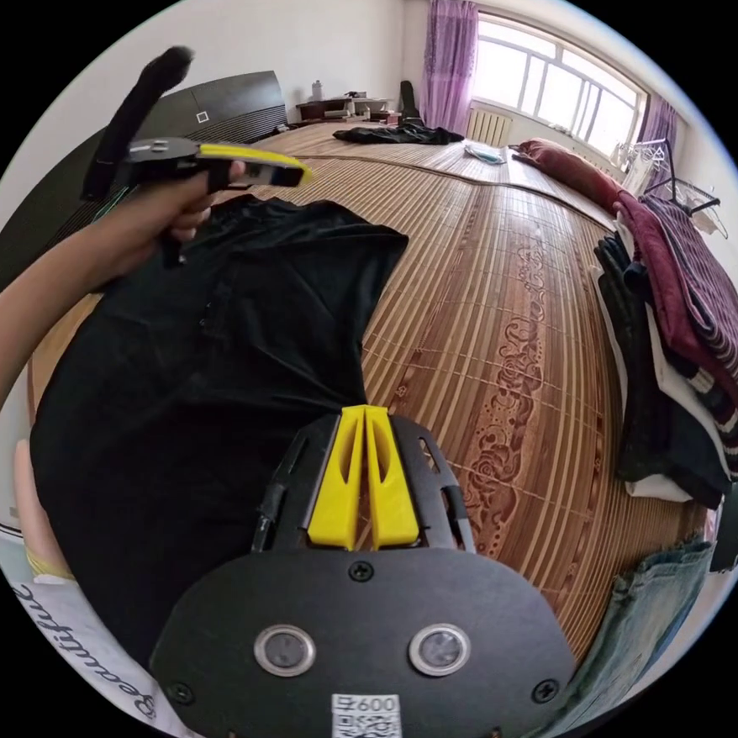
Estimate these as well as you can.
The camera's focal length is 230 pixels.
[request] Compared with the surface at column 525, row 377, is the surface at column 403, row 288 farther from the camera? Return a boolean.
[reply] true
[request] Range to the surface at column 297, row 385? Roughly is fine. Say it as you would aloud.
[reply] twenty-two centimetres
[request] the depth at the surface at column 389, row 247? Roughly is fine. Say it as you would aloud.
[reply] thirty-one centimetres
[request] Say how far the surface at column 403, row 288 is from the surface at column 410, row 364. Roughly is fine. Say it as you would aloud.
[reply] ten centimetres
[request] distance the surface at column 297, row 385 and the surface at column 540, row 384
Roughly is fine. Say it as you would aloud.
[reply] twenty-three centimetres
